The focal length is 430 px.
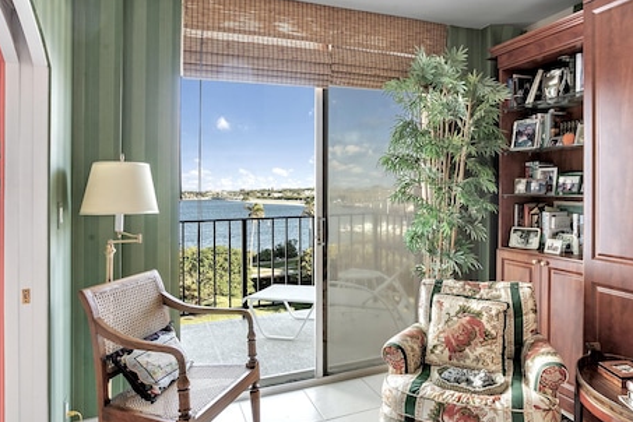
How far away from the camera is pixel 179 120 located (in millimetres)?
2797

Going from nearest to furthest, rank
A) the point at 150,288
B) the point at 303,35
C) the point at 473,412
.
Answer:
the point at 473,412
the point at 150,288
the point at 303,35

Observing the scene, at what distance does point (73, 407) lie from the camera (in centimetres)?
259

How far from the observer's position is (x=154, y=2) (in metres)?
2.68

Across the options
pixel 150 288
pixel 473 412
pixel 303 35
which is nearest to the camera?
pixel 473 412

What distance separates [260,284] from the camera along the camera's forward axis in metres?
4.58

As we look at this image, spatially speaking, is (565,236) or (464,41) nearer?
(565,236)

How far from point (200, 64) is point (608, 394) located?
2.77 meters

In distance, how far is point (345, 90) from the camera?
317 cm

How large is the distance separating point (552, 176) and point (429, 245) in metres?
0.97

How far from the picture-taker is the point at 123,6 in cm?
260

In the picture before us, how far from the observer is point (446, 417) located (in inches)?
72.9

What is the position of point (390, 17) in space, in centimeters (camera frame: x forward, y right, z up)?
(320, 57, 148)

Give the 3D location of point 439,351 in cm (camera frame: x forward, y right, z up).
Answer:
(223, 64, -72)

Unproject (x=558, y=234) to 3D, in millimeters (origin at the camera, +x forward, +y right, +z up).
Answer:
(2804, 1619, -153)

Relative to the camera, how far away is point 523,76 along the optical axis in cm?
306

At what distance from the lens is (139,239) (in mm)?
2397

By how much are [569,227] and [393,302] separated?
1.39m

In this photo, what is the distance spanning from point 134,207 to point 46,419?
3.08ft

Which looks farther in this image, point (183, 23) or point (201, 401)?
point (183, 23)

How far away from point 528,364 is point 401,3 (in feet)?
7.95

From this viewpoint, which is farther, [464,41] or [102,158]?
[464,41]

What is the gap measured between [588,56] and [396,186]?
1.55 m
